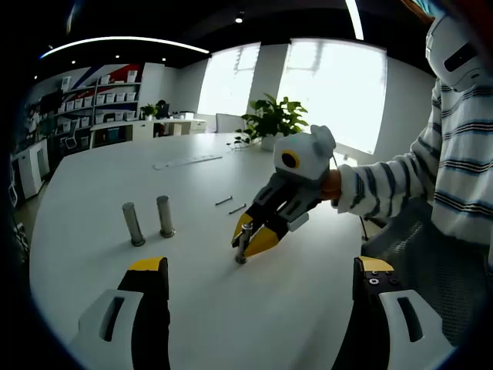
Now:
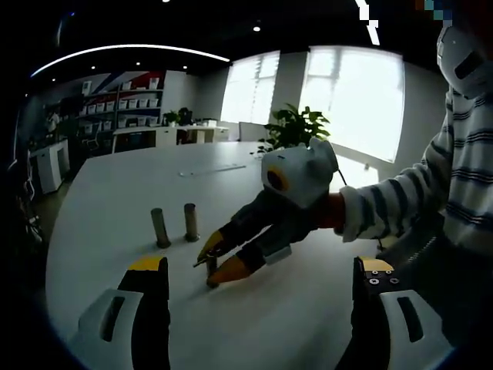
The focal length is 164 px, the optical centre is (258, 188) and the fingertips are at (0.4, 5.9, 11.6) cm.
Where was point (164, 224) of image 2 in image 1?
[137, 220]
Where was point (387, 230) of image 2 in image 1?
[377, 207]
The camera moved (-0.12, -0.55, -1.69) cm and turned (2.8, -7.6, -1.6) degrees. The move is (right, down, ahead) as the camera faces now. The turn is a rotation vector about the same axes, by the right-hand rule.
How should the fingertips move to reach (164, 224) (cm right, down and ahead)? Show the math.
In image 1: (137, 220)
Lens distortion: too large to triangulate
Estimated depth ≈ 21.8 cm
Right of the camera ≈ -14.4 cm
Down from the camera ≈ 5.5 cm
From the fingertips = (right, down, depth) − fingertips = (-14.4, 5.5, 21.8) − (0.4, 5.9, 11.6) = (-14.8, -0.4, 10.2) cm
Between the fingers? no
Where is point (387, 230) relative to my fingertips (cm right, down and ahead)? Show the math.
In image 1: (377, 207)
Lens distortion: too large to triangulate
Estimated depth ≈ 18.8 cm
Right of the camera ≈ 19.7 cm
Down from the camera ≈ 6.3 cm
From the fingertips = (right, down, depth) − fingertips = (19.7, 6.3, 18.8) − (0.4, 5.9, 11.6) = (19.3, 0.4, 7.2) cm
Between the fingers? no
